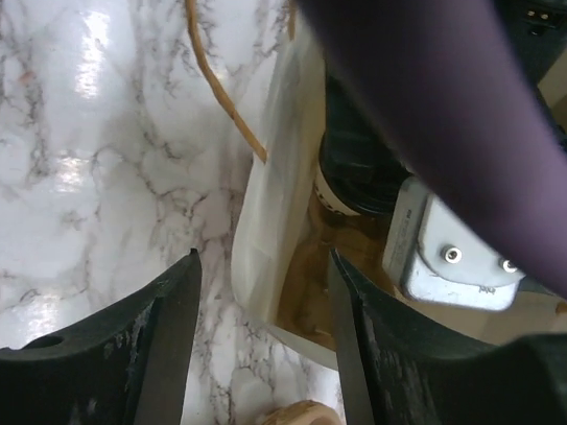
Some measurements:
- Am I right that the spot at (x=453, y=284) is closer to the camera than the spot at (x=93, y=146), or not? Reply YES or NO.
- YES.
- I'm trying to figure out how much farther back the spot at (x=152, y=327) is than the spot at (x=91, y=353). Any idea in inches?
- 1.1 in.
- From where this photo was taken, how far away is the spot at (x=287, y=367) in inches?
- 16.8 in.
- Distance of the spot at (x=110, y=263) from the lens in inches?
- 12.6 in.
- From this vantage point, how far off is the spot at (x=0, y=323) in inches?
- 10.9 in.
